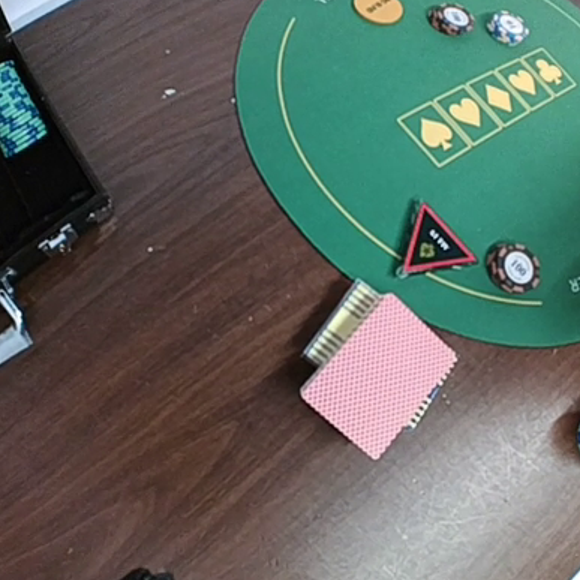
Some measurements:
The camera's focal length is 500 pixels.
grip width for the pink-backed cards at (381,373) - 9 cm
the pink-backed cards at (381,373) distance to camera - 32 cm
